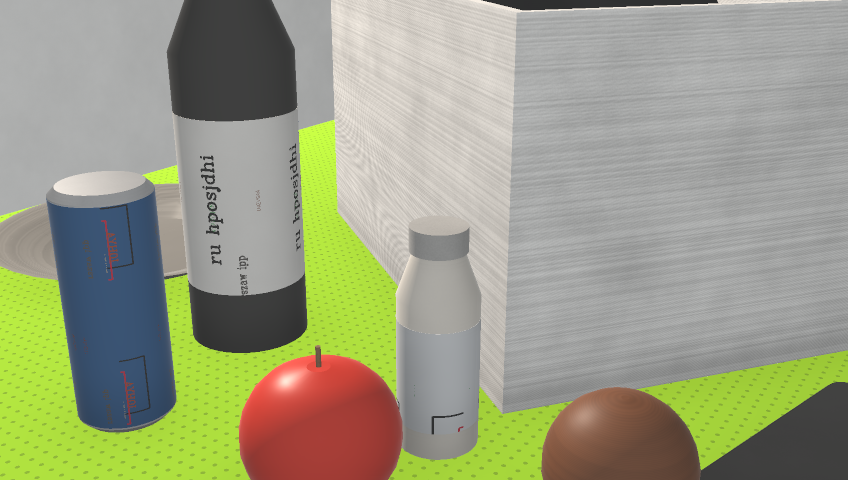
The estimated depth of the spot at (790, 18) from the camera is 49.0 centimeters.
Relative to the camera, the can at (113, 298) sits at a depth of 46.4 centimeters.
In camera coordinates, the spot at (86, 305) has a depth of 46.4 centimeters.
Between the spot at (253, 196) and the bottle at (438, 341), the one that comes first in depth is the bottle at (438, 341).
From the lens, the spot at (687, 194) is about 50.6 centimeters away.
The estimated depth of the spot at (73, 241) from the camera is 45.3 centimeters.
